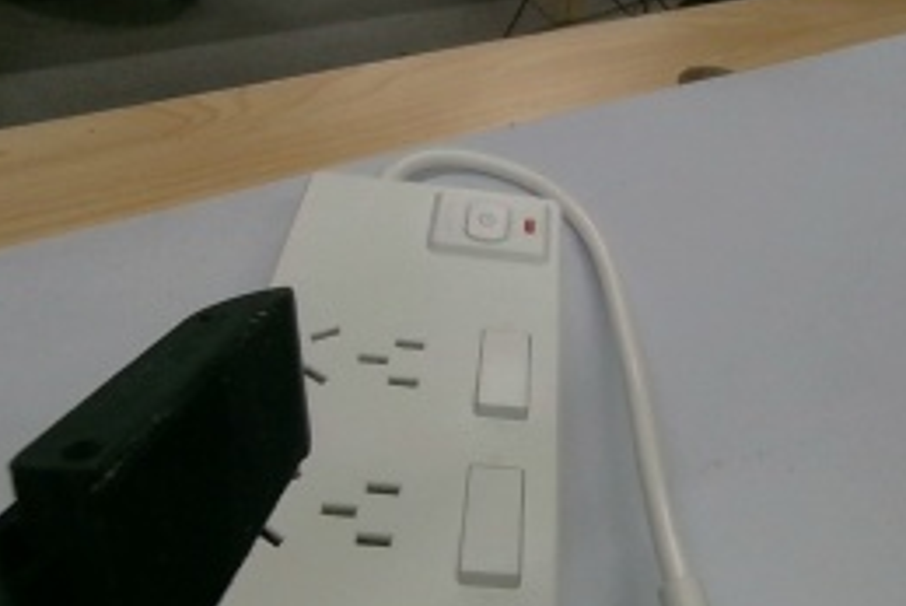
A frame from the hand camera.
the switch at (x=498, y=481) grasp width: 1.3 centimetres
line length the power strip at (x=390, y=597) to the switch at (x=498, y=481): 3.6 centimetres
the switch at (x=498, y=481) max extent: 2.8 centimetres
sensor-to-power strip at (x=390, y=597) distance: 16.2 centimetres
